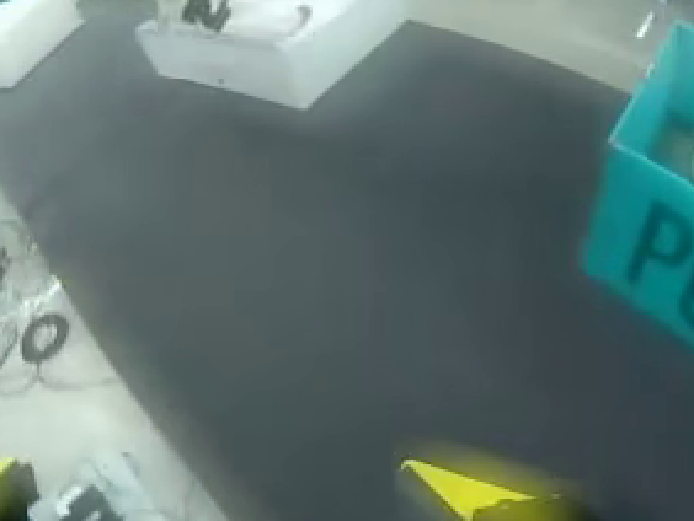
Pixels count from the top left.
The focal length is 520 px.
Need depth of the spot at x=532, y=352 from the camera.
The camera is 448 mm from the spot at x=532, y=352.
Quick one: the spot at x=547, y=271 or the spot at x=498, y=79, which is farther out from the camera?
It would be the spot at x=498, y=79.
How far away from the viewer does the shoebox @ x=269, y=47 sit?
About 662 mm.
